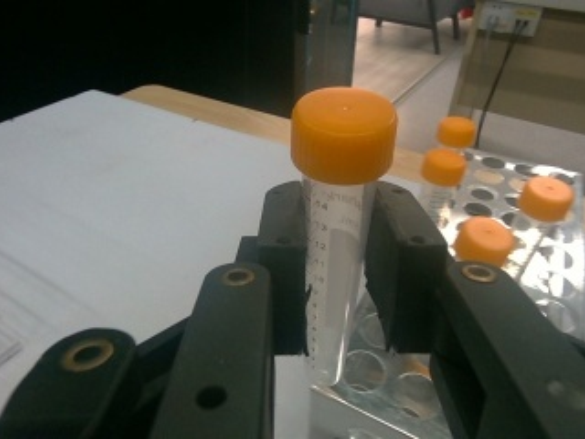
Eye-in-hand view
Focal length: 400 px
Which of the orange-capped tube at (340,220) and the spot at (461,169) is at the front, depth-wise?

The orange-capped tube at (340,220)

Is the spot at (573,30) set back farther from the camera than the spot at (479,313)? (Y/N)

Y

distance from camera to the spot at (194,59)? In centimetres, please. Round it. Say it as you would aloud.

One hundred thirty-three centimetres

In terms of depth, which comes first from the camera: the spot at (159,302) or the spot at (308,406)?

The spot at (308,406)

